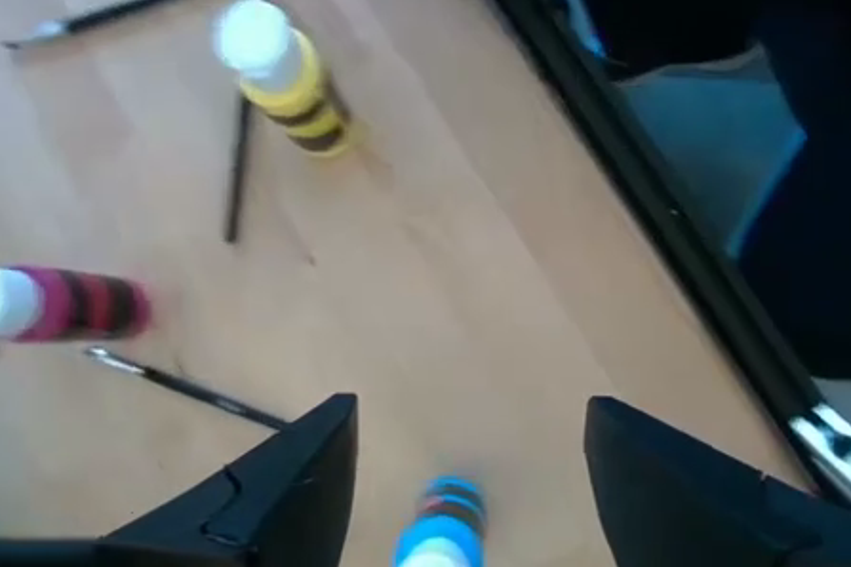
By how much should the gripper move forward to bring its tips level with the blue paint bottle at <436, 550> (cm)? Roughly is fine.
Answer:
Roughly 8 centimeters.
Please give the horizontal and the vertical move that line up the jaws with the blue paint bottle at <436, 550>. (Unit: cm) Roughly is fine.
Answer:
Move the gripper 0 centimeters left and 9 centimeters down.
